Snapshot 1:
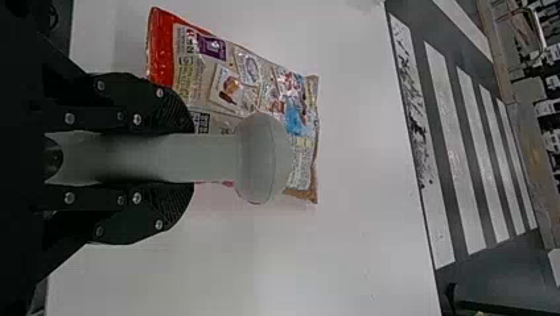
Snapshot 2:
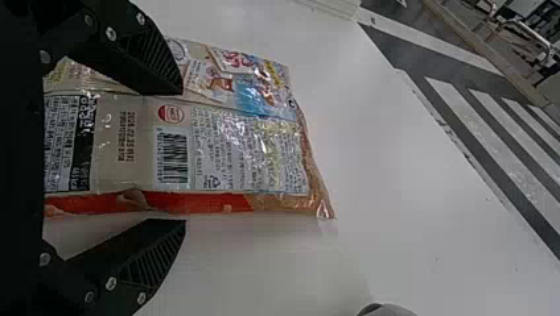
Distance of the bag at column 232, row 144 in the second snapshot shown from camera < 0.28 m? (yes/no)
yes
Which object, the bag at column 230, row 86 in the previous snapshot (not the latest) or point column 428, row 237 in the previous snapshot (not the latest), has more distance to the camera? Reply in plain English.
Farther: point column 428, row 237 in the previous snapshot (not the latest)
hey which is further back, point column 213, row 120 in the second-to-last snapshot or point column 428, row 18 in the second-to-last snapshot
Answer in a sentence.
Point column 428, row 18 in the second-to-last snapshot is further away.
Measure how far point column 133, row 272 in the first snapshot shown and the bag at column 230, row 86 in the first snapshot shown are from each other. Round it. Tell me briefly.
0.2 m or so.
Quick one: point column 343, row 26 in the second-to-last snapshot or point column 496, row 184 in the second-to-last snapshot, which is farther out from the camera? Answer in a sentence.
The more distant is point column 496, row 184 in the second-to-last snapshot.
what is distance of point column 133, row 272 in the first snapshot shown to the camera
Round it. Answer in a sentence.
It's roughly 0.2 m from the lens.
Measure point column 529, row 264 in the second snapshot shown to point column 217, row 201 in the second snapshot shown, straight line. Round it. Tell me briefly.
Close to 0.4 m.
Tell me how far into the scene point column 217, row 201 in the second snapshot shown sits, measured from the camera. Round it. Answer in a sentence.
I'd estimate 0.2 m.
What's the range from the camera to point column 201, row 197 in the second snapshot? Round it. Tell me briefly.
0.2 m or so.
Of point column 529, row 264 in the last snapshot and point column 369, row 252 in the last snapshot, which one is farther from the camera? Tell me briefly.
point column 529, row 264 in the last snapshot
